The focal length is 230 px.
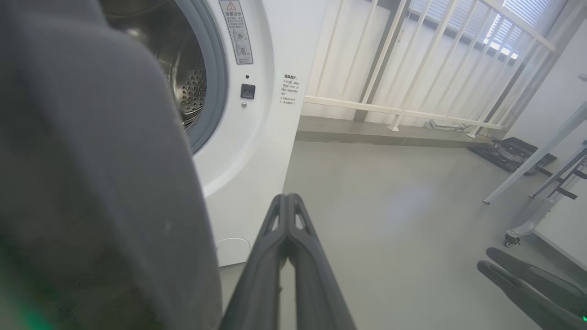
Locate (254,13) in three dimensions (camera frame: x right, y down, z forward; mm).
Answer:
(-49, -193, 295)

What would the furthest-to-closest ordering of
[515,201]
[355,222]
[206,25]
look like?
[515,201] → [355,222] → [206,25]

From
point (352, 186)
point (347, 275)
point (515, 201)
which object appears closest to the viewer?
point (347, 275)

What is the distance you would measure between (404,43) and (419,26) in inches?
4.27

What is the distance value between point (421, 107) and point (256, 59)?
62.10 inches

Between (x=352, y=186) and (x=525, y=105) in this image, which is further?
(x=525, y=105)

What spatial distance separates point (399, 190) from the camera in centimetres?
108.6

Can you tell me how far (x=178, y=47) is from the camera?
52.6cm

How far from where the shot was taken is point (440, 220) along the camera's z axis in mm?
955

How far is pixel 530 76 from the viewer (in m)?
1.699

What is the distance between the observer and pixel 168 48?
52.1 cm

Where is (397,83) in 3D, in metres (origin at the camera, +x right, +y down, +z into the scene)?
(0.678, -0.487, 1.435)

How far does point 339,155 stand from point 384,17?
0.796m

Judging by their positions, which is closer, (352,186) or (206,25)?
(206,25)

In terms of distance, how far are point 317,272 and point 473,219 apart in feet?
4.215

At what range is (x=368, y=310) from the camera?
56.0 centimetres

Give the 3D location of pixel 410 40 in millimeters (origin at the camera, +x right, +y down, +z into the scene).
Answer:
(673, -679, 1261)

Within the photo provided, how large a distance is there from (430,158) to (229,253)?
58.88 inches

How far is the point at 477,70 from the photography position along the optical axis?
59.39 inches

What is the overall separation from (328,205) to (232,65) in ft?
2.229

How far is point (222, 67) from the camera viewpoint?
0.321 metres

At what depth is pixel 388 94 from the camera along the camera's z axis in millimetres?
1465

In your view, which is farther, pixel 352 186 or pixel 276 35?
pixel 352 186
